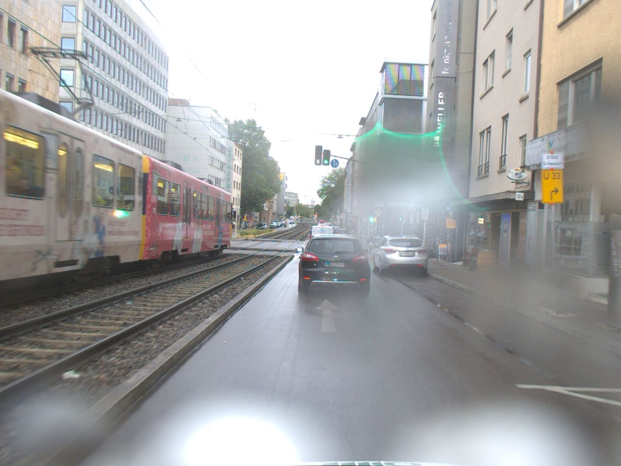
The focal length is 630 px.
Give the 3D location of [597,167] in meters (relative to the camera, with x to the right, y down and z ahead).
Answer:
(6.75, -1.47, 14.42)

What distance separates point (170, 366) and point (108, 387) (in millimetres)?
905

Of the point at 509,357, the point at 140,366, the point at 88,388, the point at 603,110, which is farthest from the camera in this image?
the point at 603,110

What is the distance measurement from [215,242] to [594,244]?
18865mm

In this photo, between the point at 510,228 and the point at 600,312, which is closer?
the point at 600,312

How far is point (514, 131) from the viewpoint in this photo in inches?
851

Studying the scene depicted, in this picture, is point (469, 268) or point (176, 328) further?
point (469, 268)

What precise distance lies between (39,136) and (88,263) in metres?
3.49

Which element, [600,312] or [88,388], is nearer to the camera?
[88,388]

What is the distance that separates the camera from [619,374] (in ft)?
24.1

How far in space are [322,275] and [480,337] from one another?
5.45 m

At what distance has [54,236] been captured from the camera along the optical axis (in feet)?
40.0

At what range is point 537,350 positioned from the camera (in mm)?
8788

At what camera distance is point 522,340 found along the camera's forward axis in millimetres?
9614

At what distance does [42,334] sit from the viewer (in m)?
9.20

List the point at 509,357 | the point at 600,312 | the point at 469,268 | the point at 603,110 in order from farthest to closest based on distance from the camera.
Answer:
the point at 469,268, the point at 603,110, the point at 600,312, the point at 509,357

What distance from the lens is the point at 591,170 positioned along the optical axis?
48.5ft

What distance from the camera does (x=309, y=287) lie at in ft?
48.2

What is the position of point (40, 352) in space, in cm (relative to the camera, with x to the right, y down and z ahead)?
(-332, 140, 789)

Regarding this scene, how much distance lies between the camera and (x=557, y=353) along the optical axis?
8553 millimetres

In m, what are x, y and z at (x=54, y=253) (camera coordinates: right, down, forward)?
(-4.88, 0.37, 12.18)

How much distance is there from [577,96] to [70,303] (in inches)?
530

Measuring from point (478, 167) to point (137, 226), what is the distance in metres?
16.5
